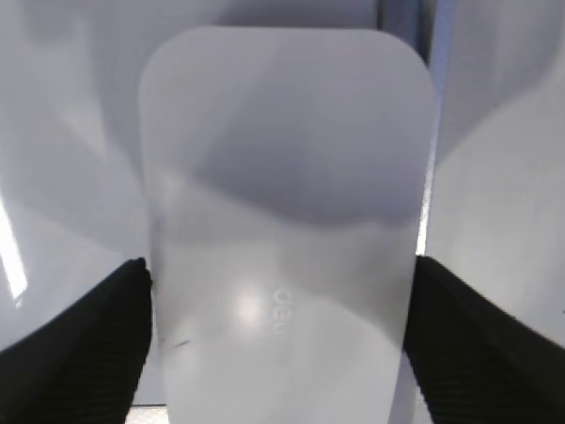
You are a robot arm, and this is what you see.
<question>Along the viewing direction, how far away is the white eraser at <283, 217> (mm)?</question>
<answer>Close to 101mm.</answer>
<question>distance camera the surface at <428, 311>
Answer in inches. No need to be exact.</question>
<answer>The depth is 4in.</answer>
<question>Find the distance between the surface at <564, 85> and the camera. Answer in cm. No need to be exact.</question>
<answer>13cm.</answer>
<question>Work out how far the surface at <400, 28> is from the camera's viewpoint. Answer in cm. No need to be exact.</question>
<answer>12cm.</answer>
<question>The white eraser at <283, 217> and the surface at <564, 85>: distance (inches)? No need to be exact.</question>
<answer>Around 4in, point to point.</answer>
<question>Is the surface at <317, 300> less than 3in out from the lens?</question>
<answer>No</answer>
